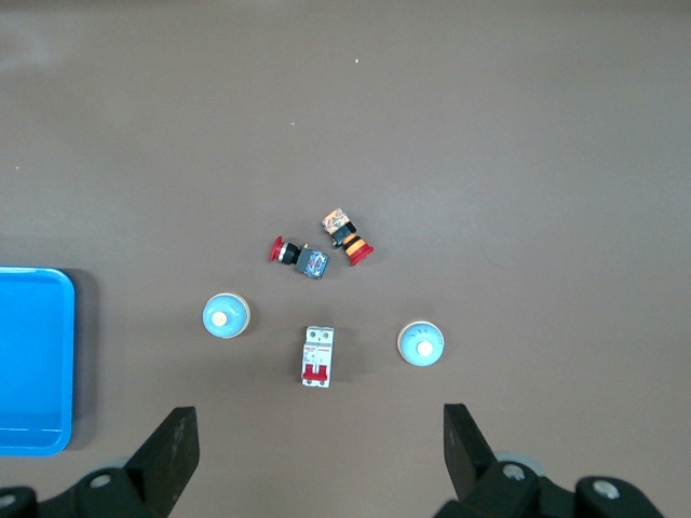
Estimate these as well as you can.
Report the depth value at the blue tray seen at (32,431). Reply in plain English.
Along the camera's viewing axis, the blue tray seen at (32,431) is 598 millimetres out.
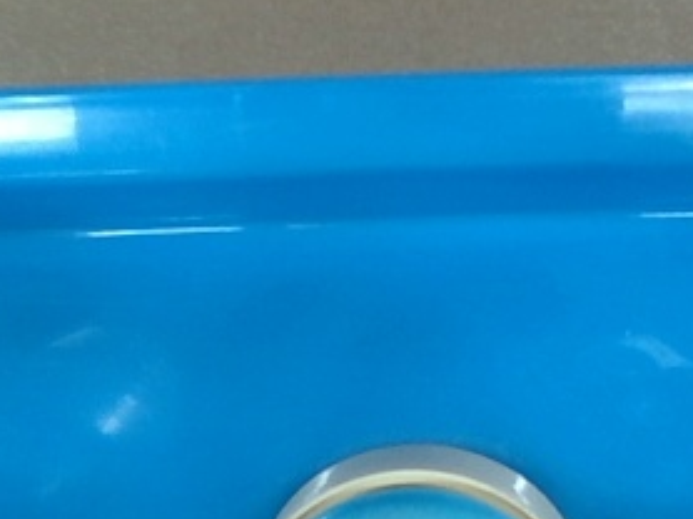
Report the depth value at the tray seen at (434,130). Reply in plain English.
Along the camera's viewing axis, the tray seen at (434,130) is 143 millimetres out.
